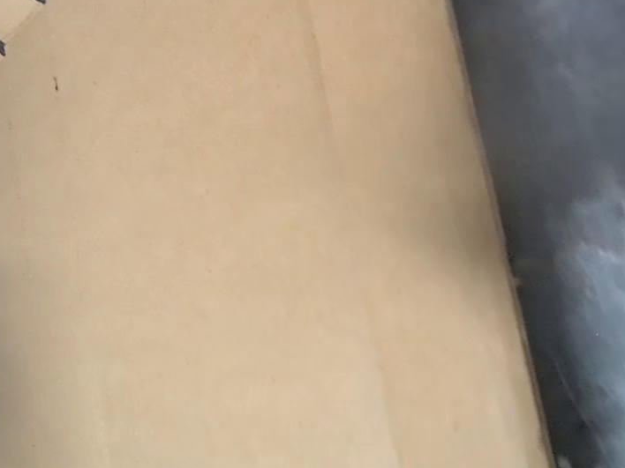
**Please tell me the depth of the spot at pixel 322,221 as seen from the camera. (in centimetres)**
16.3 cm

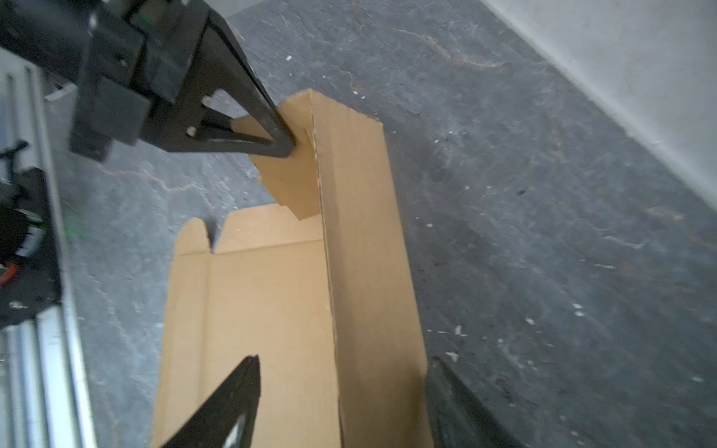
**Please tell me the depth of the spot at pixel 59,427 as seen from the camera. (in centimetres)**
25.5 cm

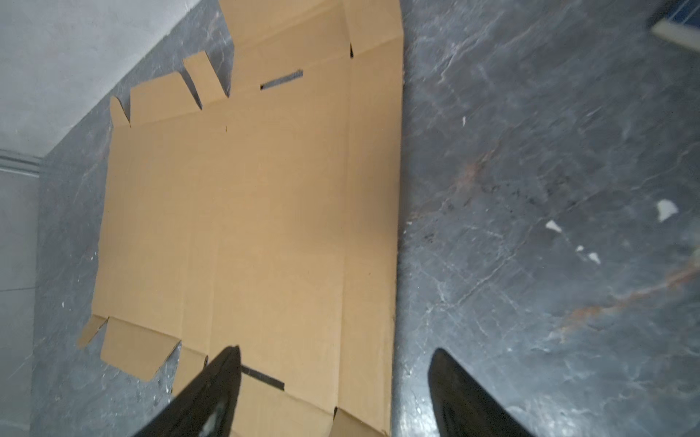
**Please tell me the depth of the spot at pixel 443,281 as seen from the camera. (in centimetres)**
17.4 cm

